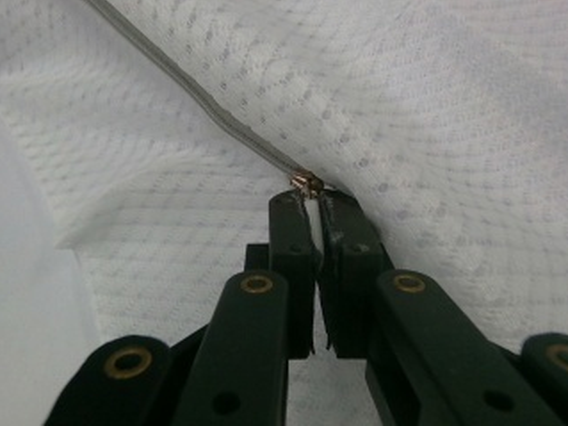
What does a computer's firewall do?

It monitors network traffic and blocks connections that break its security rules.

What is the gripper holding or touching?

Its fingertips are closed around the pull of a small zipper slider.

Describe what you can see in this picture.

A black two-fingered gripper reaches in from the bottom of the picture over white, textured fabric. A grey zipper runs diagonally from the upper left, with a small copper-coloured metal slider near the tips of the gripper.

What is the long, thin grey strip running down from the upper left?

It looks like a zipper.

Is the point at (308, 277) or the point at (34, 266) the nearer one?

Closer: the point at (308, 277)

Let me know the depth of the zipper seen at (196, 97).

Depth: 11.5 cm.

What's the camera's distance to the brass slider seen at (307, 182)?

It's roughly 10.2 cm from the lens.

